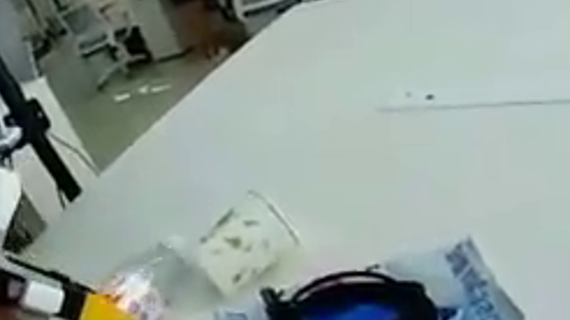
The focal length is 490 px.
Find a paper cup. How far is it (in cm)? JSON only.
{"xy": [251, 240], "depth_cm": 41.1}
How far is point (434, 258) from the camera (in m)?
0.370
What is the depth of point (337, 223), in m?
0.464
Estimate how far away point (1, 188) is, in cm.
32.6
